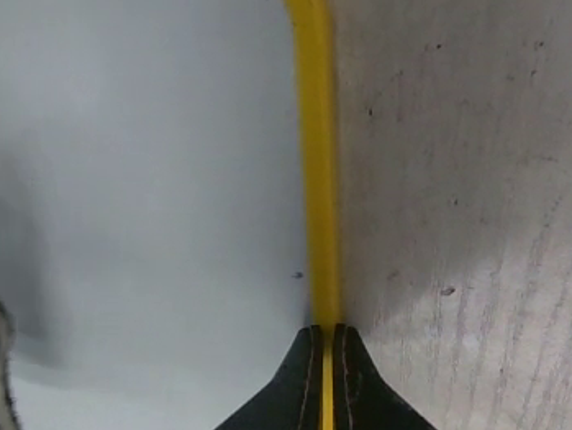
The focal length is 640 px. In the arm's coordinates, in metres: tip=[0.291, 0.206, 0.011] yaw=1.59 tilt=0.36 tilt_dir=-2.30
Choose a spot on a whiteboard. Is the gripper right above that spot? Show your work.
Whiteboard: at (54, 118)
Going straight down, the gripper lands at: (334, 330)
Error right in the picture ≈ -0.061 m
Error up in the picture ≈ 0.048 m
Picture right, in the arm's axes = (cos(yaw), sin(yaw)) = (cos(1.59), sin(1.59)) = (-0.019, 1.000)
Picture up, in the arm's axes = (-sin(yaw), cos(yaw)) = (-1.000, -0.019)
Move = error right · picture right + error up · picture up = -0.061 · (-0.019, 1.000) + 0.048 · (-1.000, -0.019) = (-0.047, -0.062) m
Goal = tip + move = (0.291, 0.206) + (-0.047, -0.062) = (0.244, 0.144) m
Length of the move = √((-0.047)² + (-0.062)²) = 0.078 m
Lined up (within 0.02 m)? 0.078 ≥ 0.02, so no
